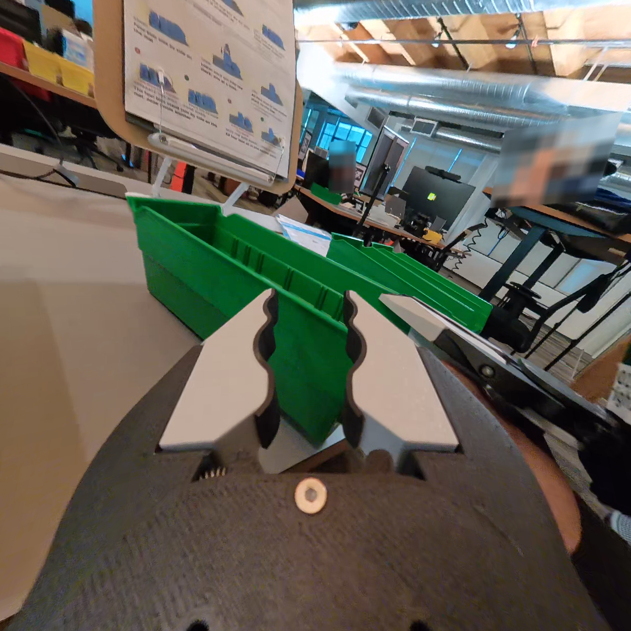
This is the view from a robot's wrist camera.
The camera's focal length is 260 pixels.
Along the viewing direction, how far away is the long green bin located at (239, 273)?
20.1 cm.
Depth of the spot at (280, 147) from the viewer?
53.4 cm.
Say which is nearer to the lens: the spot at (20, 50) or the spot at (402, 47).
The spot at (20, 50).
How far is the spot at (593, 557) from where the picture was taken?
14.5 cm.
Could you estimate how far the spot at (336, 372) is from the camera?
17.4 cm.
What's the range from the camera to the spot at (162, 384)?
7.8 cm.
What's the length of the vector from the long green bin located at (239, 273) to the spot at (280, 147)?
45.4 cm.
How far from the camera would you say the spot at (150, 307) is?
29.2 cm.
